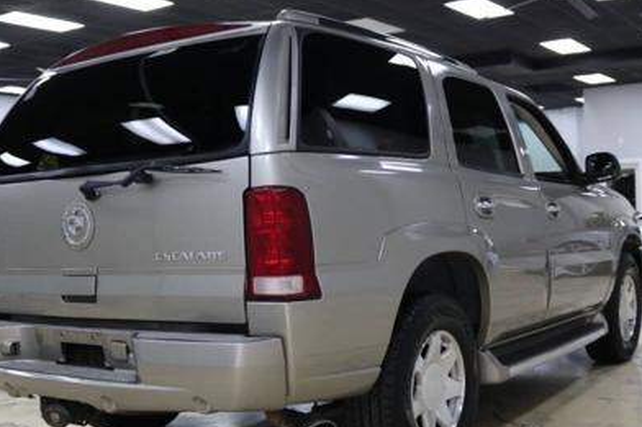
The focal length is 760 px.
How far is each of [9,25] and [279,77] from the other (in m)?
11.8

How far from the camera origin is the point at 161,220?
2.27 m

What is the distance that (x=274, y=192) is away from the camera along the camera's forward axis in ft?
6.96

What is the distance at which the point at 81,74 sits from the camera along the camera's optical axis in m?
2.79

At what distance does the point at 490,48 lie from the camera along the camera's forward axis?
49.2ft

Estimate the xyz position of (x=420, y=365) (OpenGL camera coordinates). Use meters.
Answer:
(0.35, -0.53, -2.65)

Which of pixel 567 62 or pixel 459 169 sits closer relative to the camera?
pixel 459 169

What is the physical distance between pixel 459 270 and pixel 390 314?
65 cm

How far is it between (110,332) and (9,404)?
2270 mm

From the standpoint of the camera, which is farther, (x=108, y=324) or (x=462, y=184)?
(x=462, y=184)

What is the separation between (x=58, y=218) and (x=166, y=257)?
0.48 meters

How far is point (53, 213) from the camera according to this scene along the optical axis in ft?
8.29

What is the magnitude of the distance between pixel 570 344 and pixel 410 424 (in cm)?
140

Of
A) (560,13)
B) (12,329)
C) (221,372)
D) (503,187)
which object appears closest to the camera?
(221,372)

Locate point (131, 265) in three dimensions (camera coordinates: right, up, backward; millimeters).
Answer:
(-569, -159, -2330)

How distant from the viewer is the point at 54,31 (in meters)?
13.1

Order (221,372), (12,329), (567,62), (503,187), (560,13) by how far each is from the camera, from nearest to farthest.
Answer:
(221,372) → (12,329) → (503,187) → (560,13) → (567,62)

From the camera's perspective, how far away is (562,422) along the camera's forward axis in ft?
11.4

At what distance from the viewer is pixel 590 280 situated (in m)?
3.96

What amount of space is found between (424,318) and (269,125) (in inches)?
34.8

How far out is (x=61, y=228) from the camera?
2.50m

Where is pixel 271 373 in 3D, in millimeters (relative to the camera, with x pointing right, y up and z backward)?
(-136, -438, -2080)

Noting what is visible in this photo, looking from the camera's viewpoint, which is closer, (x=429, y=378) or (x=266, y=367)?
(x=266, y=367)
